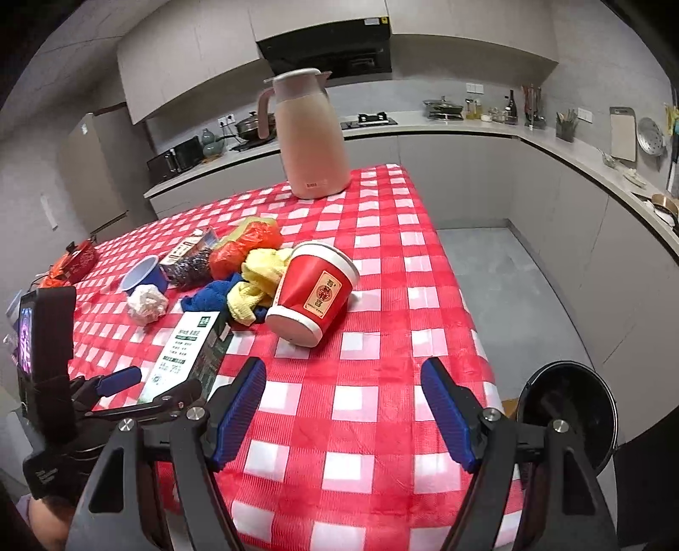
To move the blue cloth at x=211, y=299 closer to the middle of the picture, which way would it have to go, right or left?
(a) left (b) right
b

A laser rangefinder at the camera fires one pulse that strikes both the cup and the tall pink thermos jug. Does the reflection off the cup come back earlier?
(a) yes (b) no
a

Flicking between left and right images of a stereo camera here, which would appear to jump less: the cup or the tall pink thermos jug?
(a) the tall pink thermos jug (b) the cup
a

